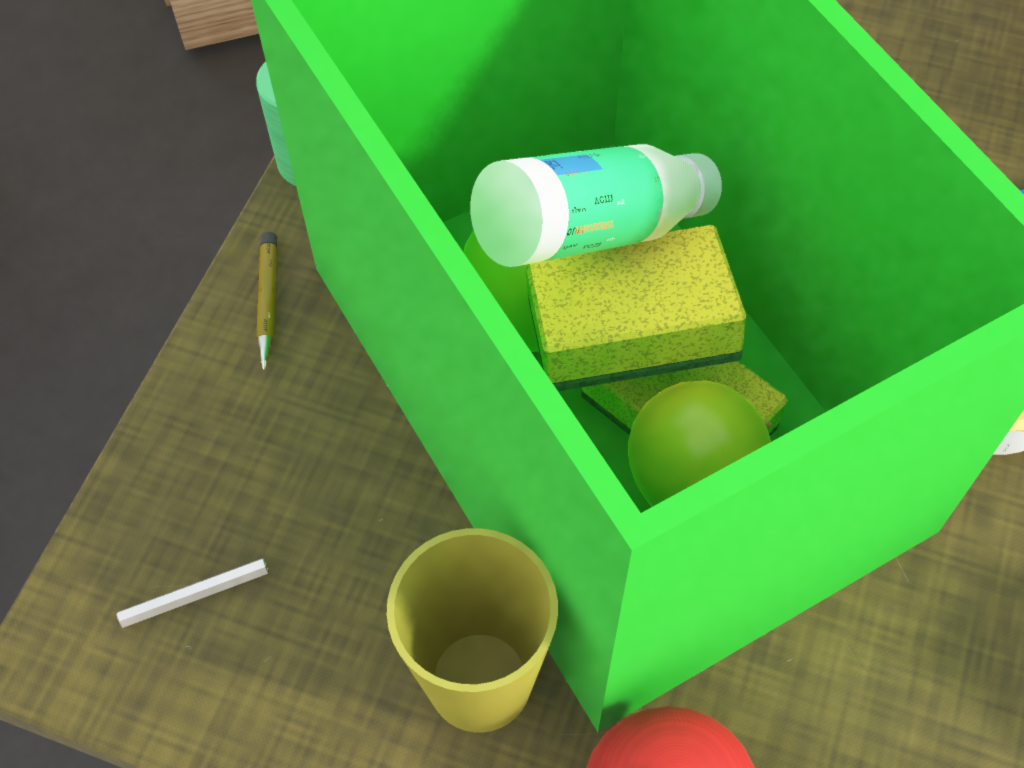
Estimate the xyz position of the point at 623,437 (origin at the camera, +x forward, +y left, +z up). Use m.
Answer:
(0.676, -0.058, -0.028)

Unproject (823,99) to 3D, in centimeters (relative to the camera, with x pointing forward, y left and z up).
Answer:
(55.2, -13.2, 12.0)

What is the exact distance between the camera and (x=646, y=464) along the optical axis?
1.921 ft

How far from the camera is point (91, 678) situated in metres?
0.62

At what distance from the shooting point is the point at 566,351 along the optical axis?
582 mm

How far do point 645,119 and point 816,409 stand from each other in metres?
0.18

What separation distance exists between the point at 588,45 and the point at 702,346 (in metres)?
0.19

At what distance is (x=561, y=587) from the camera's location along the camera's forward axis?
0.53m

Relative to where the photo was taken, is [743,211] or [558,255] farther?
[743,211]

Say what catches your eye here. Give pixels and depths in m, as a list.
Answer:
- pen (266, 294): 0.714 m

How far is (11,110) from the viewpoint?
6.285ft

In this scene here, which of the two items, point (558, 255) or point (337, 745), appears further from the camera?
point (337, 745)

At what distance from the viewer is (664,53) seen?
2.175ft

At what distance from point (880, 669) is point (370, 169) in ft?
1.10

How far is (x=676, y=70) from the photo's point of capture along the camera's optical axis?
65.9 centimetres

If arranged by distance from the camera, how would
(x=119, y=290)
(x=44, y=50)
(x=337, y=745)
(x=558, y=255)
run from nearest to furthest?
(x=558, y=255)
(x=337, y=745)
(x=119, y=290)
(x=44, y=50)

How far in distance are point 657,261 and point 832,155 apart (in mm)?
92

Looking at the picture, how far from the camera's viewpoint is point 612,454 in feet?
2.20
